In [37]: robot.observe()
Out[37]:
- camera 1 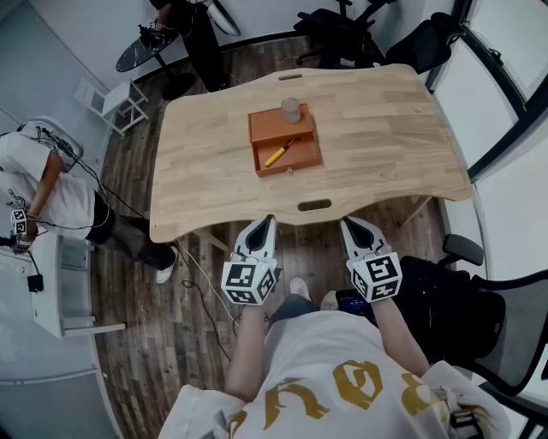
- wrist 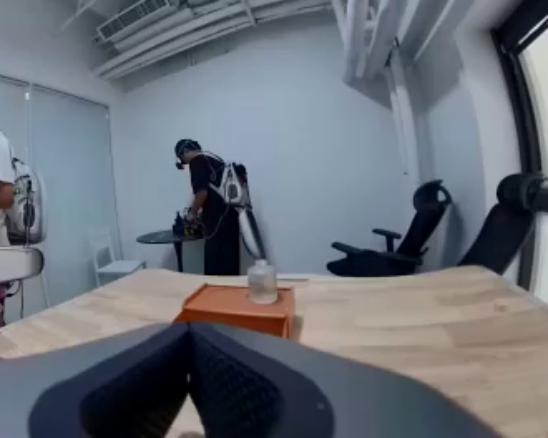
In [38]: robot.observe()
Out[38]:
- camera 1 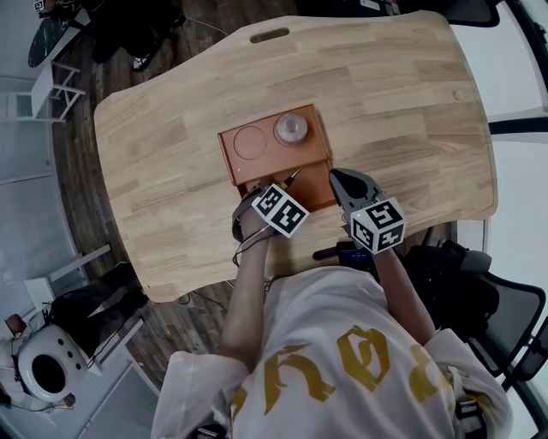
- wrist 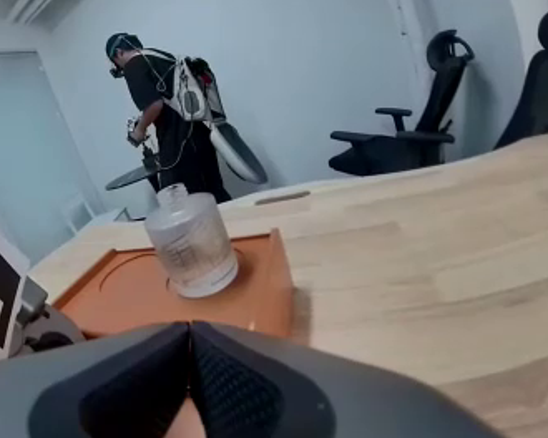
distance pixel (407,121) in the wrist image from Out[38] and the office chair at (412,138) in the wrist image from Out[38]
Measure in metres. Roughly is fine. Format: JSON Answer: {"estimate_m": 0.7}
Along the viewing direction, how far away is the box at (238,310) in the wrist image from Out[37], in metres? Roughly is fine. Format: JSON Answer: {"estimate_m": 0.5}
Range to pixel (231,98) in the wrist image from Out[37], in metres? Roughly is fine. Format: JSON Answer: {"estimate_m": 2.4}
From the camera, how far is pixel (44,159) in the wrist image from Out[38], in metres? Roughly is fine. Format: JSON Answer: {"estimate_m": 1.6}
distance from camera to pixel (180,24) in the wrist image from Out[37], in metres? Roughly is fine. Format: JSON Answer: {"estimate_m": 1.9}
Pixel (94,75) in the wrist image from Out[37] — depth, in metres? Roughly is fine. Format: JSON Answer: {"estimate_m": 2.1}
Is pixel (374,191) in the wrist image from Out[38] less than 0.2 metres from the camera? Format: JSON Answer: {"estimate": false}
